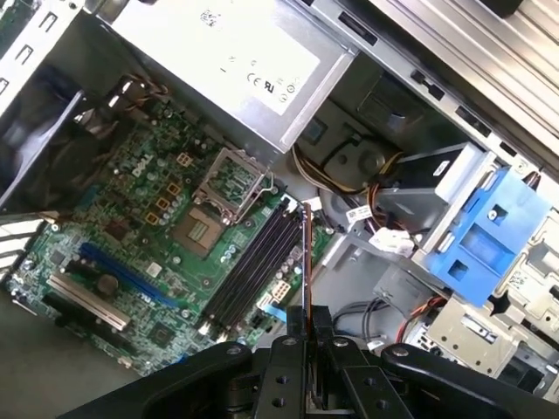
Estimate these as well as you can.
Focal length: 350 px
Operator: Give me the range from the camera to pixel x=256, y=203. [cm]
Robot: 35.8
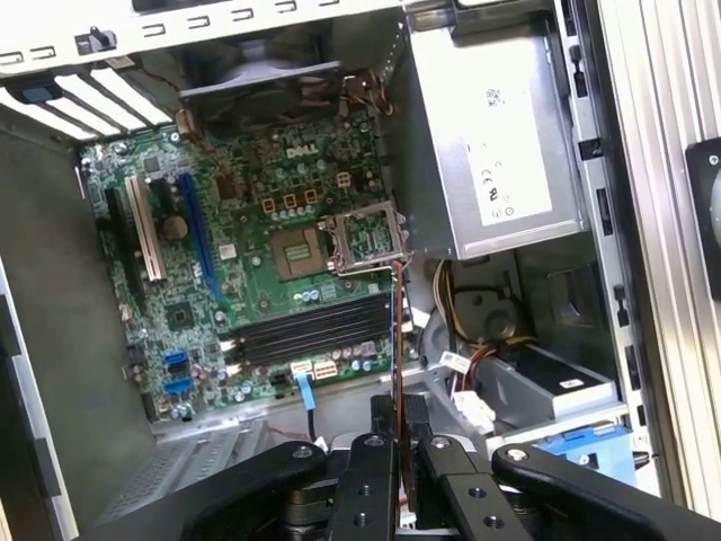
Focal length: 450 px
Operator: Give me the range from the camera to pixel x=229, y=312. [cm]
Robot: 38.3
